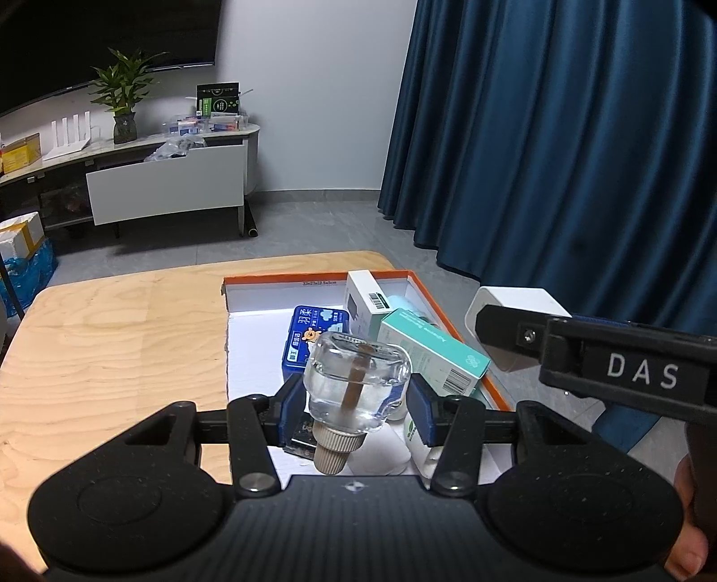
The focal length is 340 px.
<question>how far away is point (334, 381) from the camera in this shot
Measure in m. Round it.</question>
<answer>About 0.13m</answer>
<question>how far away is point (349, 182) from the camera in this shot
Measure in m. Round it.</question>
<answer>About 1.67m</answer>
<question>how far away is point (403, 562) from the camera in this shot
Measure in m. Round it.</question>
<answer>About 0.04m</answer>
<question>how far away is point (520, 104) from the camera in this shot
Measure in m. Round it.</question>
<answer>About 0.85m</answer>
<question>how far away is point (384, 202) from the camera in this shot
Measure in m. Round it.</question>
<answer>About 1.60m</answer>
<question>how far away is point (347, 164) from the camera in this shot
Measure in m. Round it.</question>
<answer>About 1.61m</answer>
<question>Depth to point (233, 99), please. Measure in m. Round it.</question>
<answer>About 1.13m</answer>
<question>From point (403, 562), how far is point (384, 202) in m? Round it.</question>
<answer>About 1.66m</answer>
